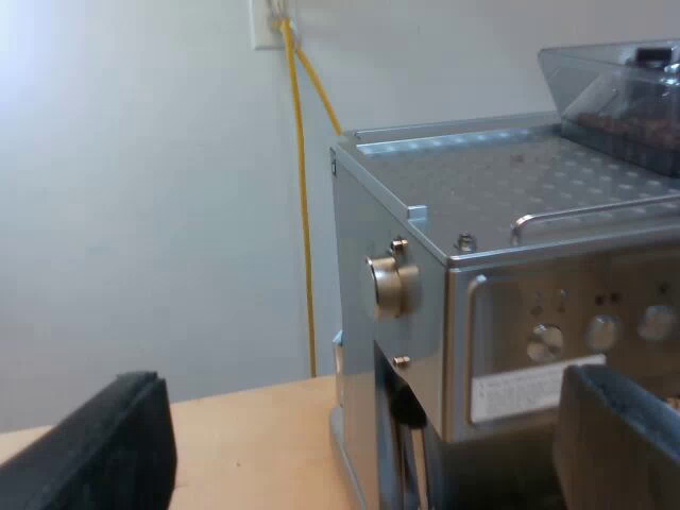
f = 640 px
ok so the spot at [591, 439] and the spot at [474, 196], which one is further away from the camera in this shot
spot at [474, 196]
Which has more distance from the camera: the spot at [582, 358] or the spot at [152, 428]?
spot at [582, 358]
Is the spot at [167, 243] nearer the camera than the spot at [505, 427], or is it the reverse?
spot at [505, 427]
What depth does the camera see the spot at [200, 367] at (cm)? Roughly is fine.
118
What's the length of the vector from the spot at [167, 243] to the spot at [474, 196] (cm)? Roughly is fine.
82
